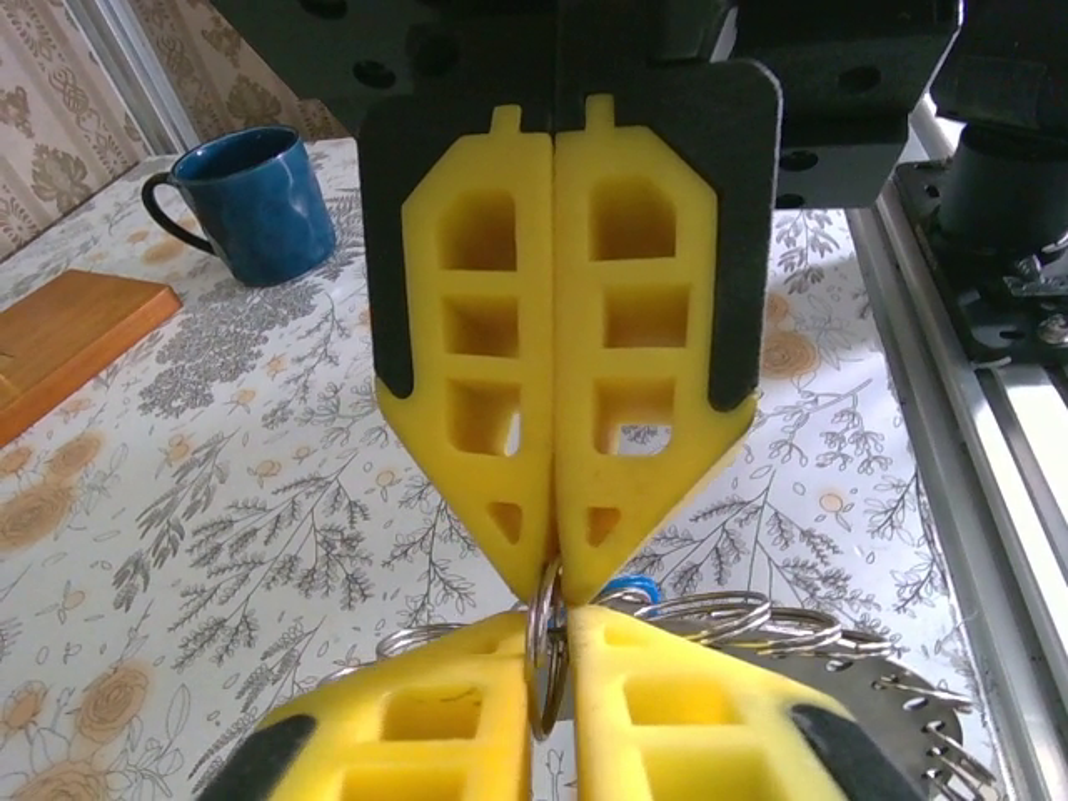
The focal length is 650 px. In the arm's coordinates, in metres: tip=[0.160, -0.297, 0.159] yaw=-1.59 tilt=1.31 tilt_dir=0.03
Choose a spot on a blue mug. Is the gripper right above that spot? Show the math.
Blue mug: at (251, 191)
Spot straight below the gripper: (552, 639)
Offset right in the picture ≈ -0.201 m
Offset up in the picture ≈ 0.357 m
Picture right, in the arm's axes = (cos(yaw), sin(yaw)) = (cos(-1.59), sin(-1.59)) = (-0.019, -1.000)
Picture up, in the arm's axes = (-sin(yaw), cos(yaw)) = (1.000, -0.019)
Move = offset right * picture right + offset up * picture up = -0.201 * (-0.019, -1.000) + 0.357 * (1.000, -0.019) = (0.361, 0.194) m
Goal = tip + move = (0.160, -0.297) + (0.361, 0.194) = (0.521, -0.103) m
Distance to move = sqrt(0.361^2 + 0.194^2) = 0.410 m
Lined up (within 0.02 m)? 0.410 >= 0.02, so no
